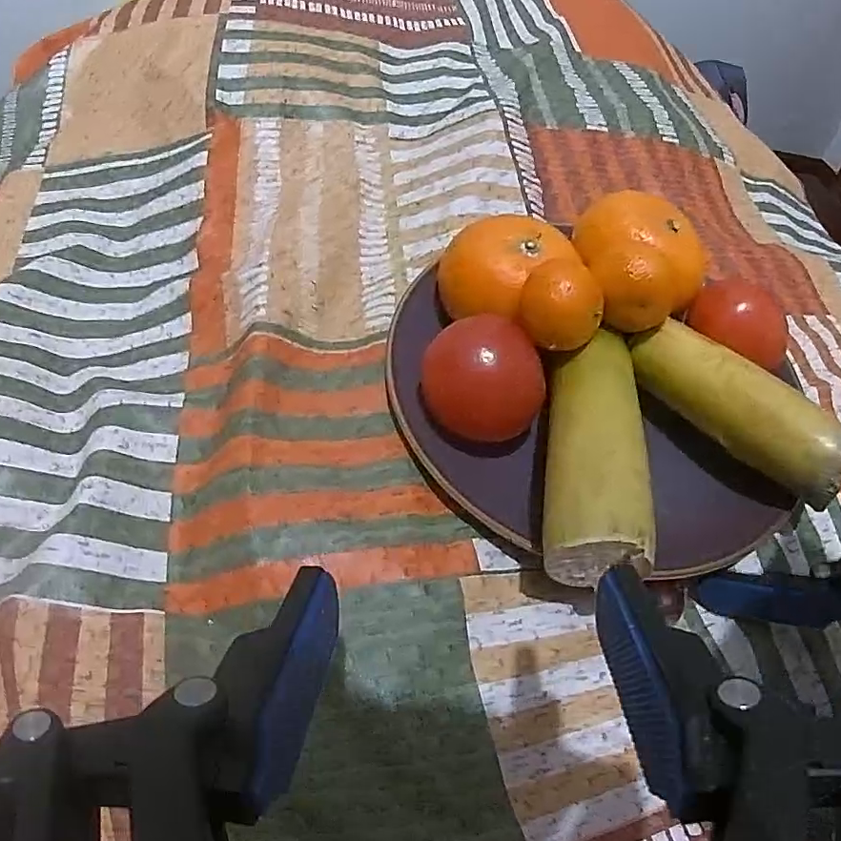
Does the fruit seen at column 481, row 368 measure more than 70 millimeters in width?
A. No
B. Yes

A.

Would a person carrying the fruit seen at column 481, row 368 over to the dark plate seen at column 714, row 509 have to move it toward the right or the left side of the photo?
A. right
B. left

A.

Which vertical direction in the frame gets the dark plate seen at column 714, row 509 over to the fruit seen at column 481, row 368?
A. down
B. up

B.

